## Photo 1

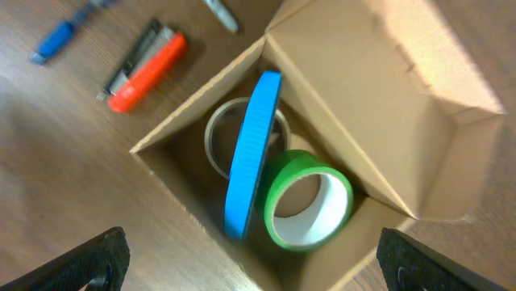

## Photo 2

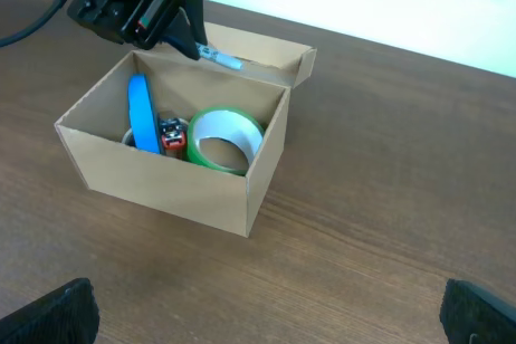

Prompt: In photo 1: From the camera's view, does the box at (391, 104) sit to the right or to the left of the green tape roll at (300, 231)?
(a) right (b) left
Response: a

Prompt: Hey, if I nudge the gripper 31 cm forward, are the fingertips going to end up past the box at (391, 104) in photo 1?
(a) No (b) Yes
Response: b

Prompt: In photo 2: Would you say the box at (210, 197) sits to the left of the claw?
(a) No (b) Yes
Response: b

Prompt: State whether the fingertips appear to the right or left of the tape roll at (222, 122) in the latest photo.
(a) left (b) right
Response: b

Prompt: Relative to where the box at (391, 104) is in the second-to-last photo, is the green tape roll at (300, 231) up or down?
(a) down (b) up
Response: a

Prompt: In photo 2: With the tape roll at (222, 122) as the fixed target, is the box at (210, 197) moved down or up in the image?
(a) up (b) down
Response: a

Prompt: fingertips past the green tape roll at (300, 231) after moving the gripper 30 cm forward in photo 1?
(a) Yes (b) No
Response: a

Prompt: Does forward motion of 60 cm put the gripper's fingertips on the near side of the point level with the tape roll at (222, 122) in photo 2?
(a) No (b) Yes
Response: a

